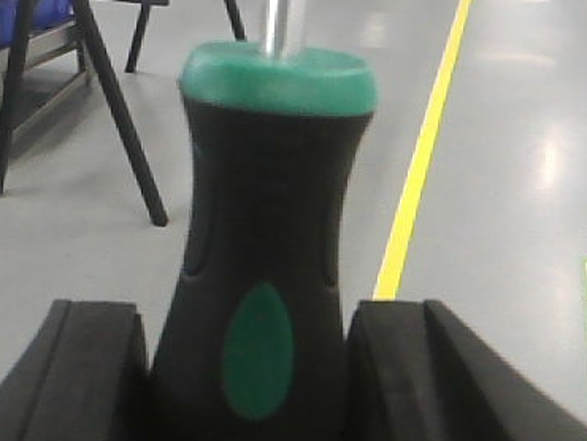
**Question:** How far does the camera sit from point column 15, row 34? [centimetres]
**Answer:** roughly 190.5cm

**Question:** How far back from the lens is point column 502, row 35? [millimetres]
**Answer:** roughly 3405mm

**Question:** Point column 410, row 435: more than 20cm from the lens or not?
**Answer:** nope

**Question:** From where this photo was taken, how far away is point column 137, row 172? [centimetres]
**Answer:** roughly 202.9cm

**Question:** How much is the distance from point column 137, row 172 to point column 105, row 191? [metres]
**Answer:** roughly 0.255m

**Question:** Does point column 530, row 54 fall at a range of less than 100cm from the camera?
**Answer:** nope

